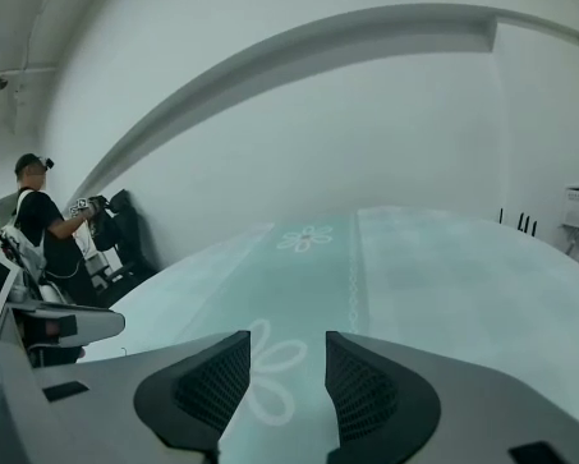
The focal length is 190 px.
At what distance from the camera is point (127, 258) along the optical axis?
4.219ft

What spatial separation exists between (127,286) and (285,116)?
1.612m

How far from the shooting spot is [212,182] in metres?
1.069

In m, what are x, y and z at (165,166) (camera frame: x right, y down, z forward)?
(-0.828, -0.438, 1.134)

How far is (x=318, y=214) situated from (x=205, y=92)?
899mm

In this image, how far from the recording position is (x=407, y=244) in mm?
332

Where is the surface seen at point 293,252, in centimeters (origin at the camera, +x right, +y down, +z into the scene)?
(0.9, 4.6, 43.4)

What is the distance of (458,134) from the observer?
2.038 feet

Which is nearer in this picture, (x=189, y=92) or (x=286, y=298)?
(x=286, y=298)

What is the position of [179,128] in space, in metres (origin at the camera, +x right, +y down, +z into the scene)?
(-0.661, -0.625, 0.998)

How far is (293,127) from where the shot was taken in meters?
0.830

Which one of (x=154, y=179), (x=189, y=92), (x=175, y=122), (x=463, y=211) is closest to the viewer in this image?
(x=463, y=211)

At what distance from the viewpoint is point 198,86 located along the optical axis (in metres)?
0.797

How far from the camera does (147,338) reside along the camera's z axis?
26.3 cm

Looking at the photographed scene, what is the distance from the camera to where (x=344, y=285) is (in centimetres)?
28.1

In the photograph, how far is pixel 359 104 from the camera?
2.329ft

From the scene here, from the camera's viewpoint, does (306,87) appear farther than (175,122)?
No

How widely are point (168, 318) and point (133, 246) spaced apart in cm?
141.5

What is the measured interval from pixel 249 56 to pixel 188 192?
0.848 metres

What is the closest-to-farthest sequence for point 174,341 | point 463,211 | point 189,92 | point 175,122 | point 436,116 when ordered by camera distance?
1. point 174,341
2. point 436,116
3. point 463,211
4. point 189,92
5. point 175,122

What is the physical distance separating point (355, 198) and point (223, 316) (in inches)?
30.57

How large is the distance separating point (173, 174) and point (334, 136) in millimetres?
1020
